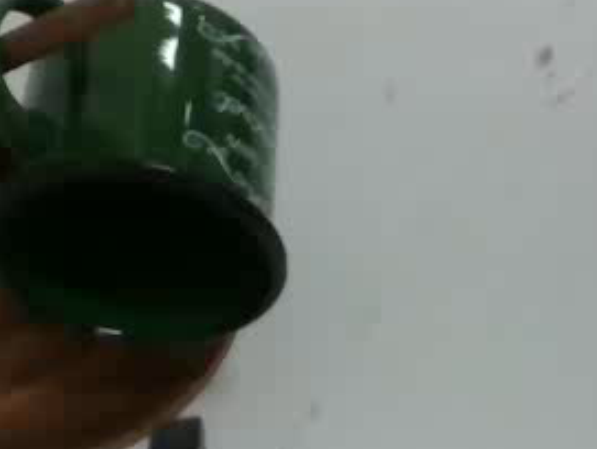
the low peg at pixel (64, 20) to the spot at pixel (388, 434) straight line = 7.3 in
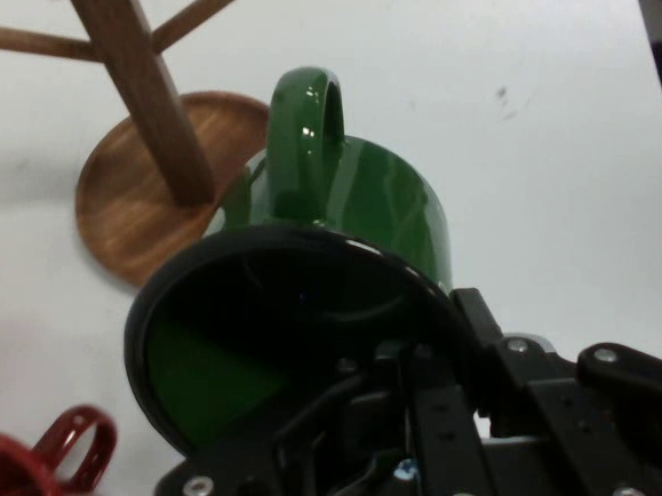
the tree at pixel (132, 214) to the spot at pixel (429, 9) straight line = 10.4 in
